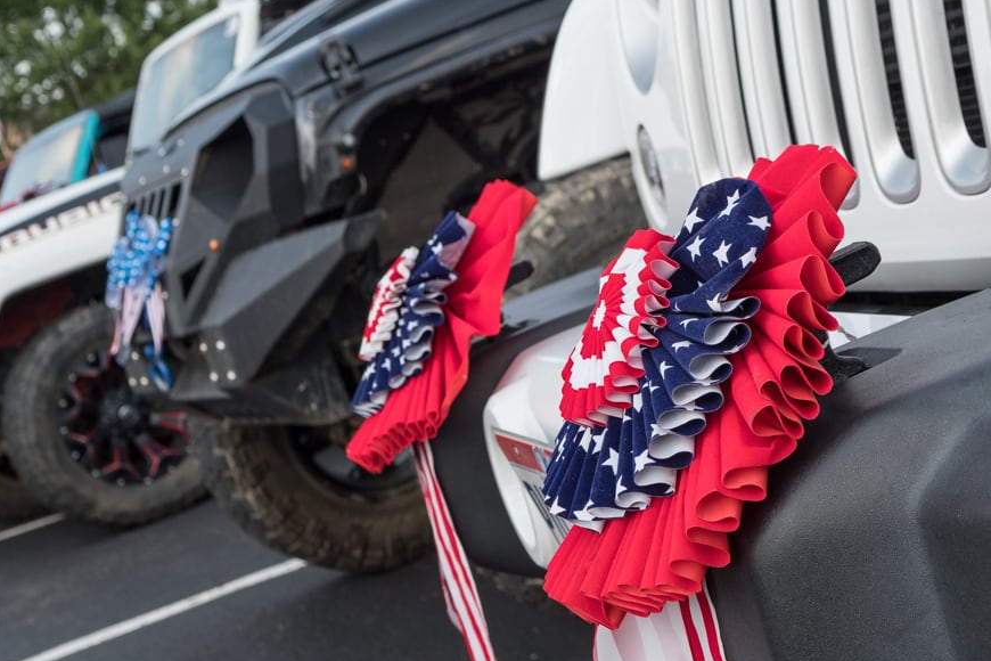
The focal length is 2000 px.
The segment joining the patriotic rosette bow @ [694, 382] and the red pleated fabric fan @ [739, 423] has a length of 4 cm.
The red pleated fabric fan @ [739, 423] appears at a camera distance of 112 cm.
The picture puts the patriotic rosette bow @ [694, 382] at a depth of 114 cm.
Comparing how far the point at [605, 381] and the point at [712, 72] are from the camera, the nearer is the point at [605, 381].
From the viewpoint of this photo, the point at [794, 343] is 111 cm away.
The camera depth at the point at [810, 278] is 113 cm.
